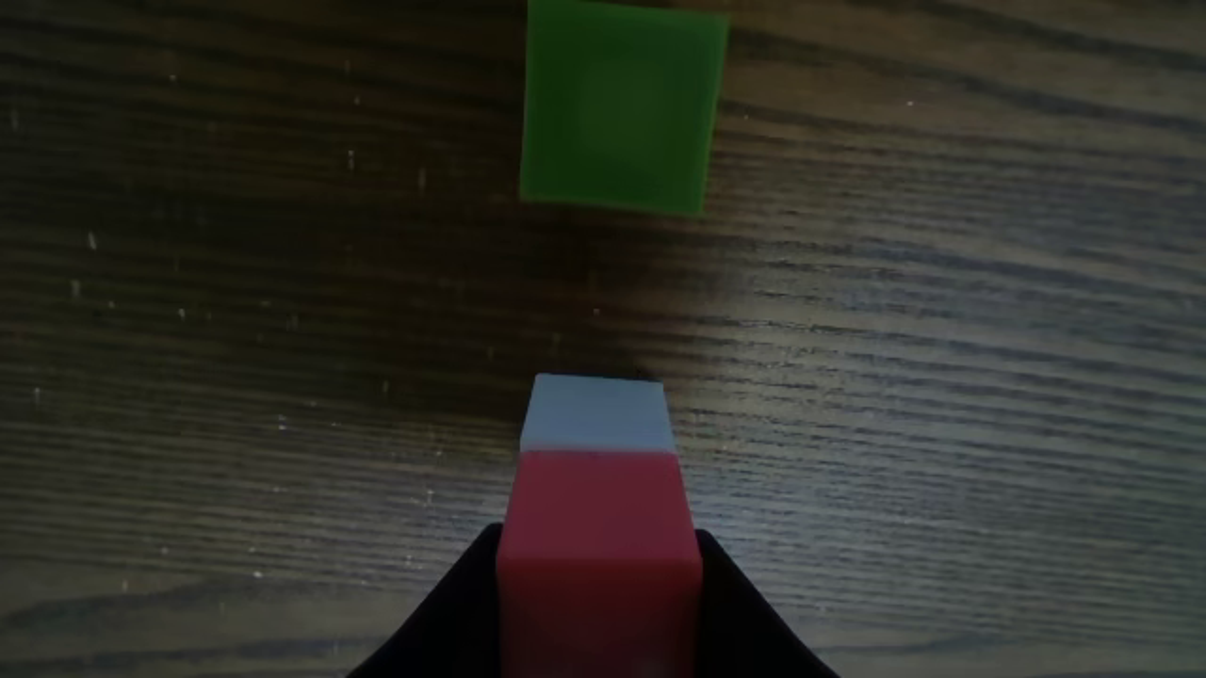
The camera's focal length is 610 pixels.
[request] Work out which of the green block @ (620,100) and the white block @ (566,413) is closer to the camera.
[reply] green block
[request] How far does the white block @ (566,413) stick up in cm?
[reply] 2.5
